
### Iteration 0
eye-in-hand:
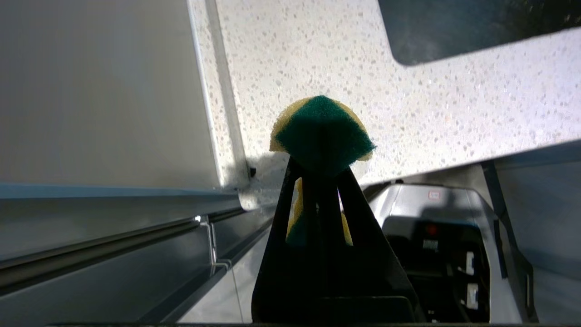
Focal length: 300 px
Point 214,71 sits 0.247 meters from the camera.
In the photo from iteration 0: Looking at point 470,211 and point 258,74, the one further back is point 470,211.

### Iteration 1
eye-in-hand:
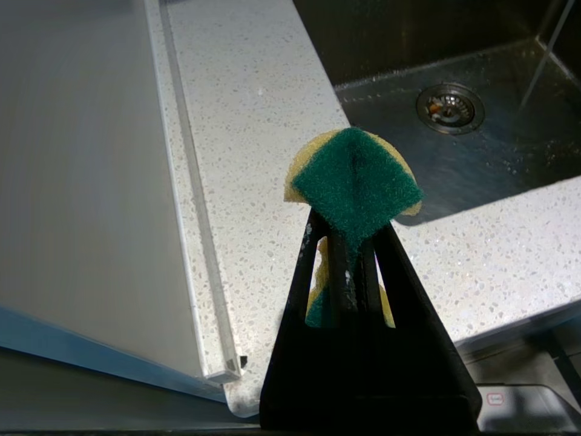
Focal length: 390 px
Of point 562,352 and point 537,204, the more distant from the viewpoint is point 562,352.

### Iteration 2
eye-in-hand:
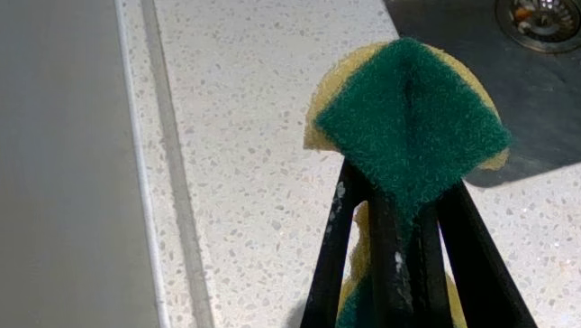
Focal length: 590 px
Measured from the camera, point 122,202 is 0.270 meters away.
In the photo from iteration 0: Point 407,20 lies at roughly 0.286 meters from the camera.

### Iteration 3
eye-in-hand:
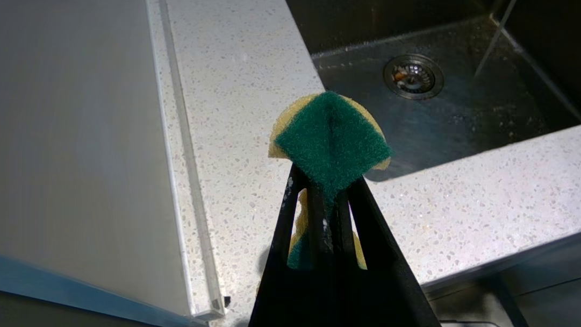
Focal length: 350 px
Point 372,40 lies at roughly 0.722 meters from the camera.
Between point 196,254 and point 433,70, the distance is 0.625 meters.
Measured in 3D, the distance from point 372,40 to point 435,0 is 0.139 meters.
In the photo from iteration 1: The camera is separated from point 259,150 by 0.392 meters.
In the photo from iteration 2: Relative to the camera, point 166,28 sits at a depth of 0.413 meters.
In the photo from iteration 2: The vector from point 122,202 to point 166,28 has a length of 0.181 meters.
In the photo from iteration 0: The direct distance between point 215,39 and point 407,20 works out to 0.185 meters.
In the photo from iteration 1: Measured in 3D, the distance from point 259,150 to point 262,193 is 0.051 meters.
